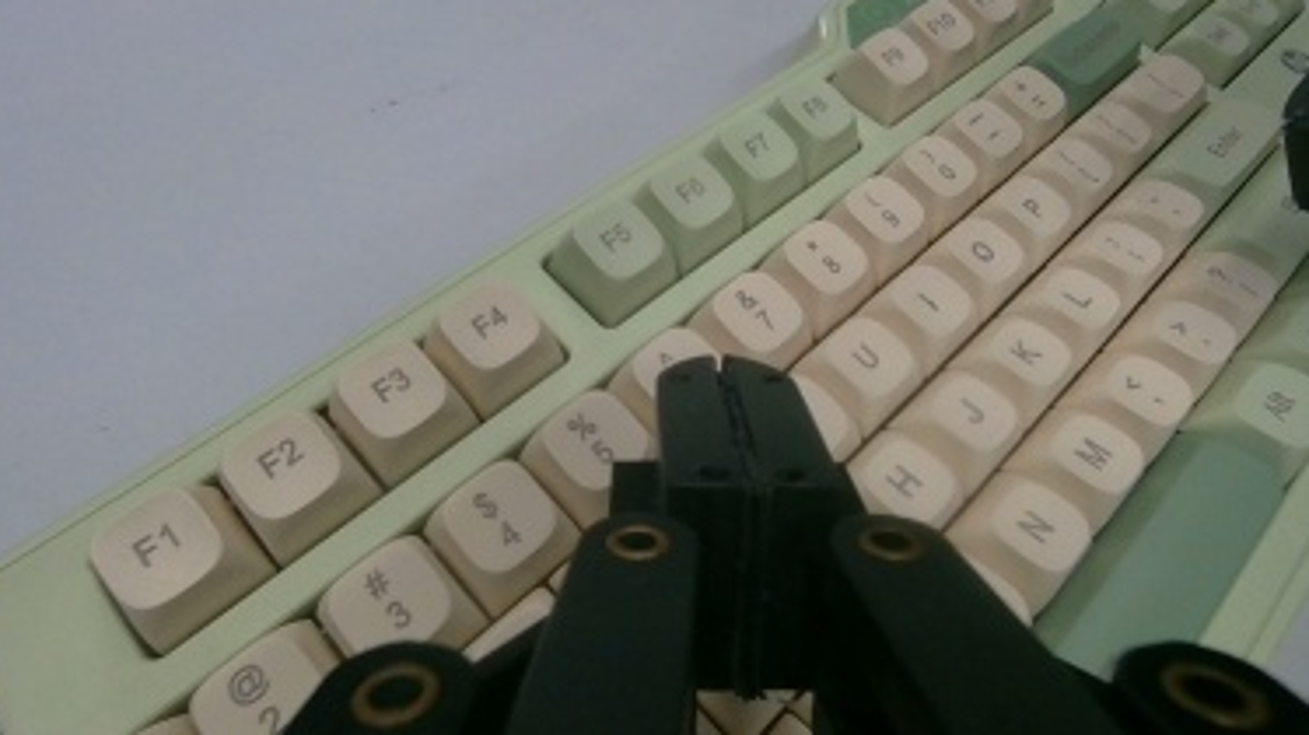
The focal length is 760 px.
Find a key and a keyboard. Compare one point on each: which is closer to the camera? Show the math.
Key: pixel (180, 561), depth ≈ 10.4 cm
Keyboard: pixel (978, 229), depth ≈ 15.3 cm
Compare the depths: 10.4 < 15.3
Closer: key
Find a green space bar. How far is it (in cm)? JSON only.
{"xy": [1146, 593], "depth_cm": 11.6}
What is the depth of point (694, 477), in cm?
7.6
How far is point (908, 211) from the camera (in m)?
0.151
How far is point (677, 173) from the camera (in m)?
0.147
